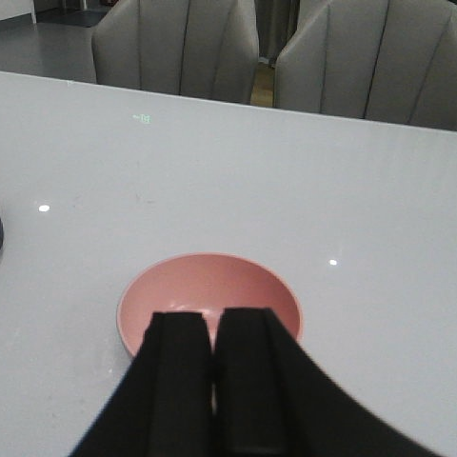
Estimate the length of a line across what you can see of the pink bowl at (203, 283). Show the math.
Actual size ≈ 13.5 cm
Edges: (118, 308), (290, 291)
Apparent size = √((290 − 118)² + (308 − 291)²) = 173 px
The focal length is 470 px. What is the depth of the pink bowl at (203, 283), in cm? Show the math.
Distance = focal length × actual size ÷ apparent size = 470 × 13.5 ÷ 173 = 36.7 cm
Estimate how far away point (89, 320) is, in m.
0.41
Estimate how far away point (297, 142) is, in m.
0.76
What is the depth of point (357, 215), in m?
0.57
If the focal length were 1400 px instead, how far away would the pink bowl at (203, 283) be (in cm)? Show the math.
Distance = focal length × actual size ÷ apparent size = 1400 × 13.5 ÷ 173 = 109.2 cm
